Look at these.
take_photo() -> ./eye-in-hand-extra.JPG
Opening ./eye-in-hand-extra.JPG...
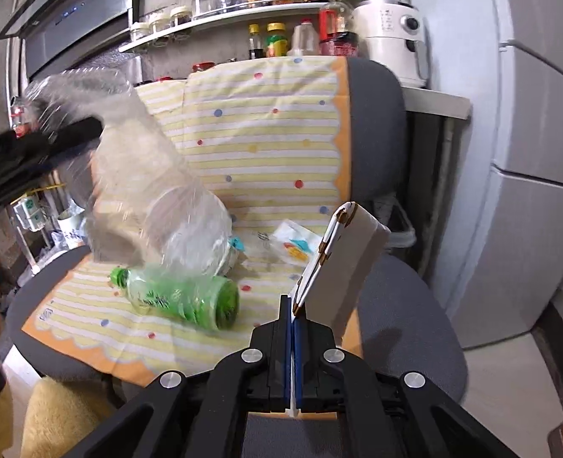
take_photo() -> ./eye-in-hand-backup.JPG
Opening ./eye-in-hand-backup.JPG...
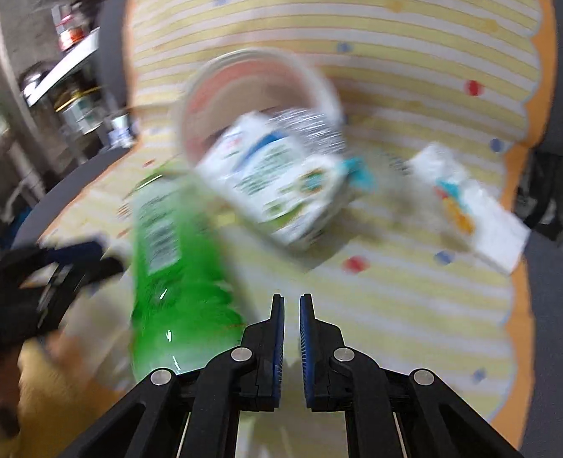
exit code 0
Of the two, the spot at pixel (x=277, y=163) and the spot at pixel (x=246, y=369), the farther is the spot at pixel (x=277, y=163).
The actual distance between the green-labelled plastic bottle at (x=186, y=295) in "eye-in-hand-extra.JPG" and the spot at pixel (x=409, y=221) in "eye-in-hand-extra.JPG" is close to 66.7 centimeters.
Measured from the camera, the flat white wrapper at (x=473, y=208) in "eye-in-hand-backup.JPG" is 20.5 centimeters away.
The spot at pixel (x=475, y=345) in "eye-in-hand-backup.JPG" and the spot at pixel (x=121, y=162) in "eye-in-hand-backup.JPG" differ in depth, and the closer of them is the spot at pixel (x=475, y=345) in "eye-in-hand-backup.JPG".
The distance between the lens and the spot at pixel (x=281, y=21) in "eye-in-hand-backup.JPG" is 19.4 centimeters.
